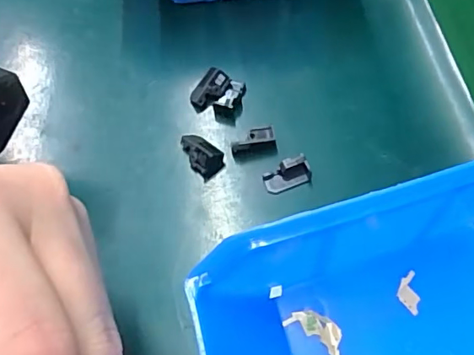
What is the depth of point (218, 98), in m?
0.246
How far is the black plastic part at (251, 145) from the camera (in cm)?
23.9
